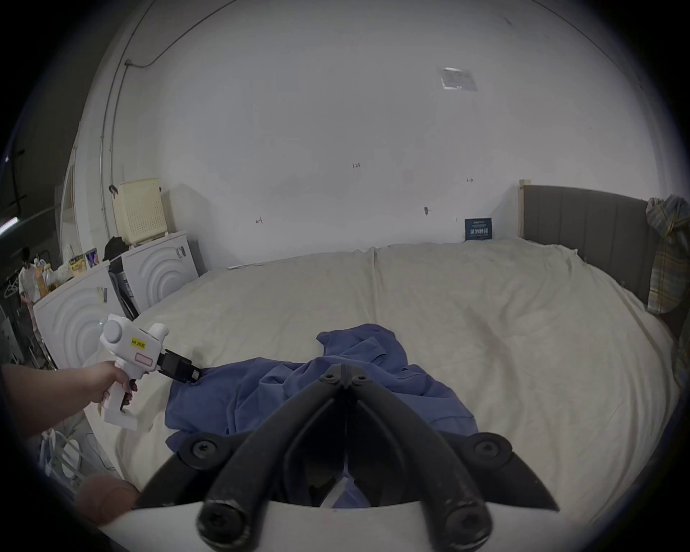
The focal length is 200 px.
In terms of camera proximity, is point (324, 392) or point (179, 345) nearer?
point (324, 392)

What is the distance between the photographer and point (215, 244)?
1.303m

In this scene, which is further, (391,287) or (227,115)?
(227,115)

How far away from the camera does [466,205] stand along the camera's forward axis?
94.7 cm

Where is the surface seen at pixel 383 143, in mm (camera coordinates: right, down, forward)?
(202, -694, 909)

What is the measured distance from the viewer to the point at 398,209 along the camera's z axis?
102.7cm

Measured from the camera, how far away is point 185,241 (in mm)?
1159

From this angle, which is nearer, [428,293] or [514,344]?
[514,344]

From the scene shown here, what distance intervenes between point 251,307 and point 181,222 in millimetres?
1354

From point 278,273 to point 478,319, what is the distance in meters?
0.792

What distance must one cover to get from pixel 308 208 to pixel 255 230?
389 millimetres

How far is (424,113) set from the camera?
803mm

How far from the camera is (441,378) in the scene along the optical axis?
270 millimetres

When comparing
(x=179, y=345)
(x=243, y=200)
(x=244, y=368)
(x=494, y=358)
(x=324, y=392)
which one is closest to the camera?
(x=324, y=392)

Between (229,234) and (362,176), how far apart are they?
95.6 cm

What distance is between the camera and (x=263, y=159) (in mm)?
1031

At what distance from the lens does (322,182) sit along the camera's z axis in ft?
3.413

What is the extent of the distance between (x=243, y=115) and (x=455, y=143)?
1278 millimetres

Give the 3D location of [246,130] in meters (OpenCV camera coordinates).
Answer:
(-0.613, -0.913, 0.968)

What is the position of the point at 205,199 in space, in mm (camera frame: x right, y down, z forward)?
(-1004, -550, 1183)

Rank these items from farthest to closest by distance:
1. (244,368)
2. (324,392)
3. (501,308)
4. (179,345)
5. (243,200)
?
(243,200) → (179,345) → (501,308) → (244,368) → (324,392)

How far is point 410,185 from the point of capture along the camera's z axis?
97.0cm

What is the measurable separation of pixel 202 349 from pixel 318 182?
96.5 cm
